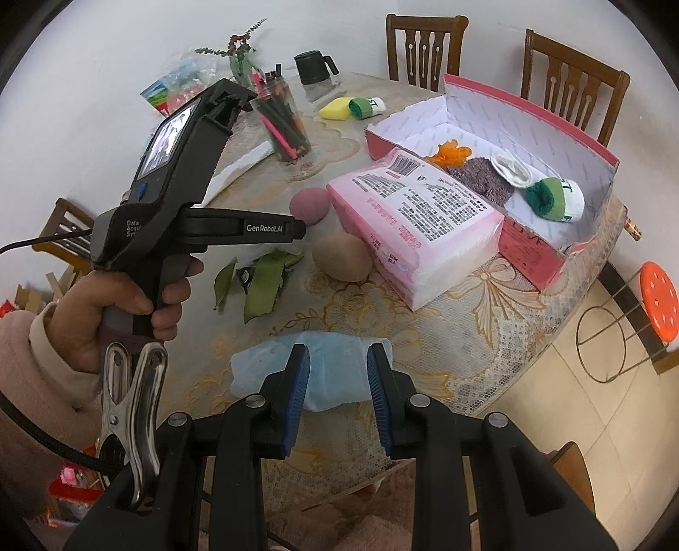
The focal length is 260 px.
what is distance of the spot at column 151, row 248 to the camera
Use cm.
roughly 10.2 cm

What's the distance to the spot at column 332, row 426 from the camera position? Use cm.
roughly 17.8 cm

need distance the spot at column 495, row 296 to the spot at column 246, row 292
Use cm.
roughly 22.1 cm

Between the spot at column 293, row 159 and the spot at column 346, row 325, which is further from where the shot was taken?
the spot at column 293, row 159

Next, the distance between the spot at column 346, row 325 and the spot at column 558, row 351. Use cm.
roughly 19.1 cm

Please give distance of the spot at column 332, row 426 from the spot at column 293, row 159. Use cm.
roughly 36.9 cm

